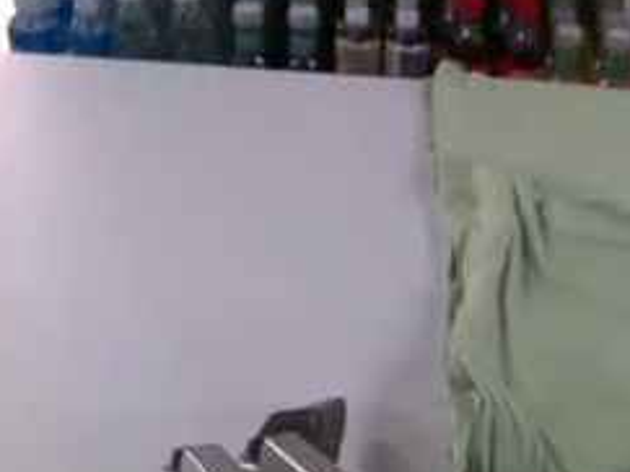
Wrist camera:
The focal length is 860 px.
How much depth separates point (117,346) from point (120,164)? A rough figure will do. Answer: About 4 in further away.
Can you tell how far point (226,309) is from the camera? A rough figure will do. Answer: I'd estimate 11 in.
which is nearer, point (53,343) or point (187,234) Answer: The closer one is point (53,343).
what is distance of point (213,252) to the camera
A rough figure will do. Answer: Maybe 12 in.
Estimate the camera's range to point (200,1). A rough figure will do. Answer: It's 46 in away.
